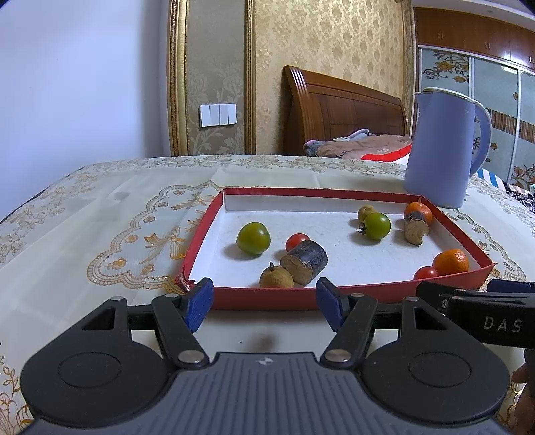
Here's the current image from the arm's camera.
Planning a pinch grasp on the green tomato @ x=253, y=240: how wide is it? Round it.
3 cm

How far apart are the lilac kettle @ x=441, y=165 and the orange @ x=450, y=262 in real space, point to point? Round it.
29 cm

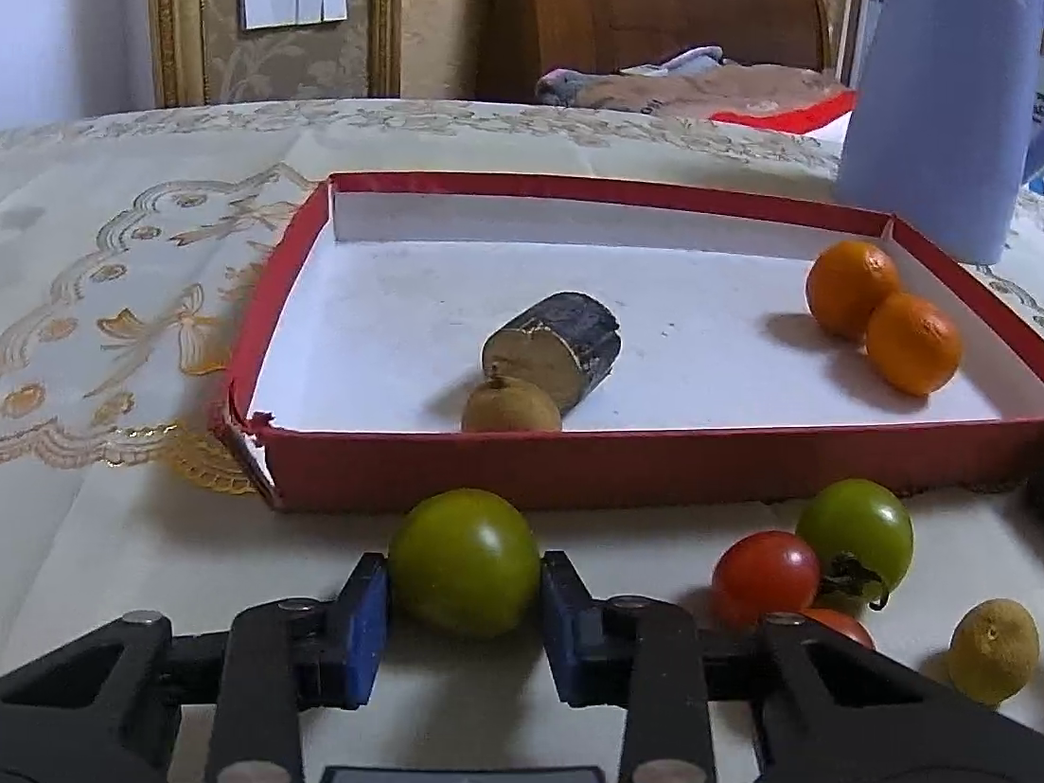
How far apart are the red tray @ x=387, y=281 and the tall blue kettle @ x=940, y=149 in real space, point to point? Round it.
39 cm

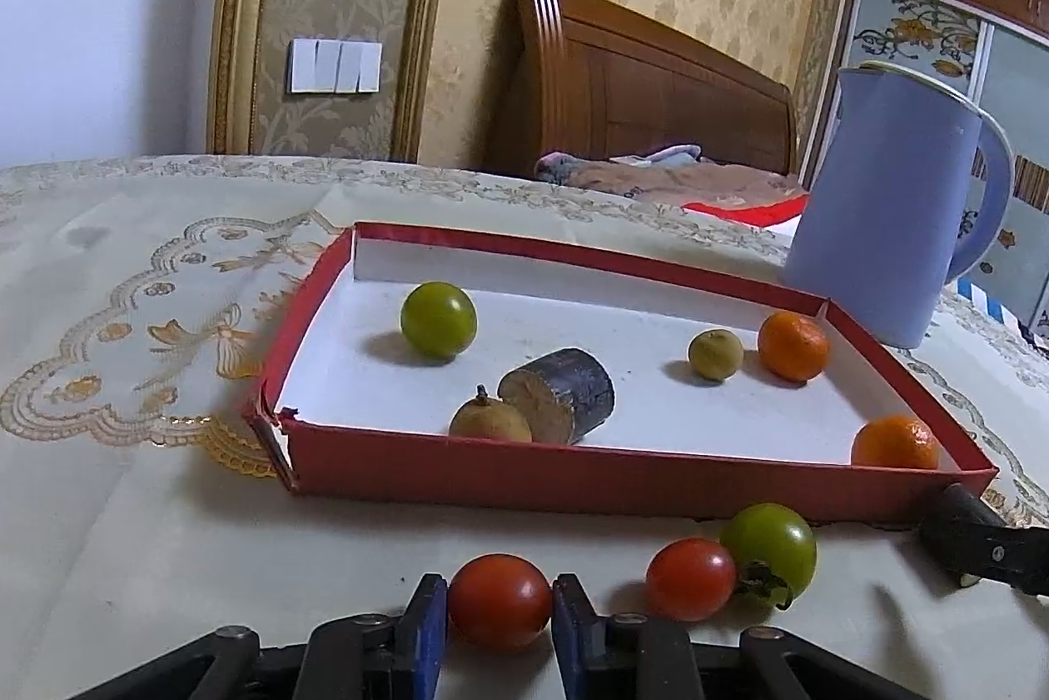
How far apart are the red tray @ x=733, y=432 and the green tomato @ x=770, y=542 in real space, point to point? Round it.
11 cm

